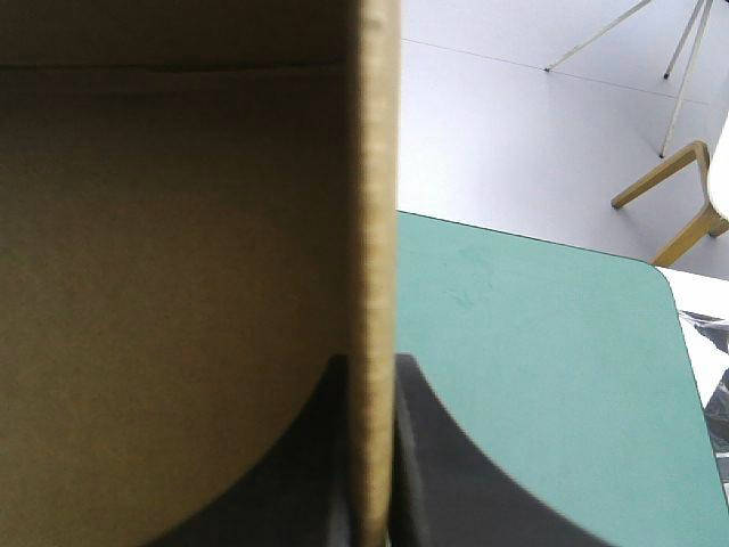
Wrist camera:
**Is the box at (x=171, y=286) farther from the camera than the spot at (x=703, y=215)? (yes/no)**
No.

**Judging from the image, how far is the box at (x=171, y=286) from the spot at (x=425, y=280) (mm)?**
~422 mm.

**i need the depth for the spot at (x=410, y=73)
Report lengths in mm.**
~2313 mm.

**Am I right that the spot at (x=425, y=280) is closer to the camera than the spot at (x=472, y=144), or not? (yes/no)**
Yes.

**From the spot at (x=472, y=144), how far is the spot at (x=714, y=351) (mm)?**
~1450 mm.

